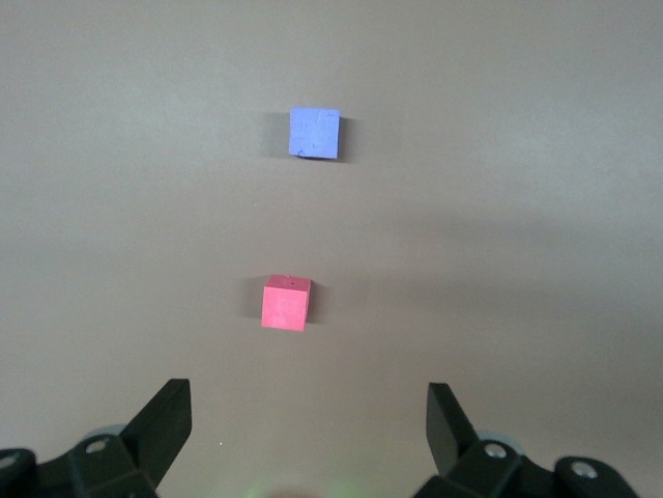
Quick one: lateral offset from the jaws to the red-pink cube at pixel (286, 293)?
Left by 5.7 centimetres

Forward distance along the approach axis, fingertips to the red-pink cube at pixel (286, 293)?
38.7 centimetres

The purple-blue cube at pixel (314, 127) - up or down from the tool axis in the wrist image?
Up

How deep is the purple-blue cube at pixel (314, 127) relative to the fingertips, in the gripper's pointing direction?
35.9 centimetres

